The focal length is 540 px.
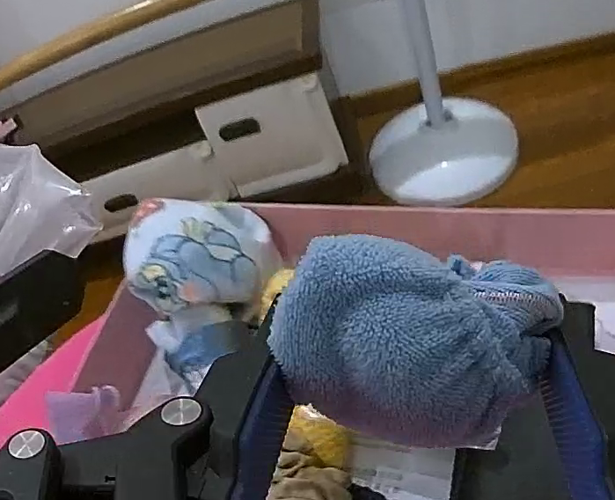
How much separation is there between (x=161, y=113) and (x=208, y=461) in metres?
1.229

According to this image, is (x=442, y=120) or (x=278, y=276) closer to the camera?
(x=278, y=276)

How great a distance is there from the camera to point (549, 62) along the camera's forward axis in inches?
58.77

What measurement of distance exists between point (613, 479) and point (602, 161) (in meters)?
1.367

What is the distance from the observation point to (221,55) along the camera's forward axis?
1.244m

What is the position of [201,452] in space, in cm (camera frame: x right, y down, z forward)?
(-1.7, 3.1, 8.0)

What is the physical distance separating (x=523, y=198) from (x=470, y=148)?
204 millimetres

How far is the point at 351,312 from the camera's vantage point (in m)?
0.091

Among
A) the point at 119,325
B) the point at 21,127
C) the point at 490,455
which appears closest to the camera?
the point at 490,455

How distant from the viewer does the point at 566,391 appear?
86 mm

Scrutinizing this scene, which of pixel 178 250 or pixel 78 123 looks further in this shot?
pixel 78 123

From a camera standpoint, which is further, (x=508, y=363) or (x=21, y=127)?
(x=21, y=127)

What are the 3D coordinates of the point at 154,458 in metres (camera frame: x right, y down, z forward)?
(-0.023, 0.030, 0.073)

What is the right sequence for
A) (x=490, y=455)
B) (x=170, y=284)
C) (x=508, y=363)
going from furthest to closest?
(x=170, y=284) → (x=490, y=455) → (x=508, y=363)

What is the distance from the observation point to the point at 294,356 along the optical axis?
0.095 m

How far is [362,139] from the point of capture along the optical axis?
1.562m

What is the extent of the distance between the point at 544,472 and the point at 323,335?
13.9 centimetres

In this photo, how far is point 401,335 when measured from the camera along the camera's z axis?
0.088m

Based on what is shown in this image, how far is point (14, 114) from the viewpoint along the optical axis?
4.758 ft

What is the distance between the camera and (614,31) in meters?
1.381

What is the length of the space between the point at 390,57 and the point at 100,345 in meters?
1.371

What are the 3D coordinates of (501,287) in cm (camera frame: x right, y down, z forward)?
(3.6, 0.8, 9.7)

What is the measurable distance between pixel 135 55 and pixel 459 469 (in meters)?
1.477
